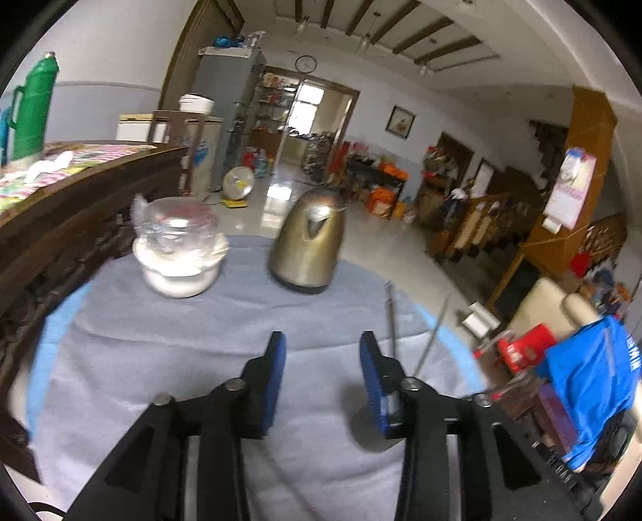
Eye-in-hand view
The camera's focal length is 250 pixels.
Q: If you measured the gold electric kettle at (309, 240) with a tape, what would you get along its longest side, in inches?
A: 9.0 in
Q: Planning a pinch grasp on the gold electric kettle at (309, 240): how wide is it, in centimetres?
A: 13.4 cm
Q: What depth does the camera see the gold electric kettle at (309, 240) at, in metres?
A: 0.483 m
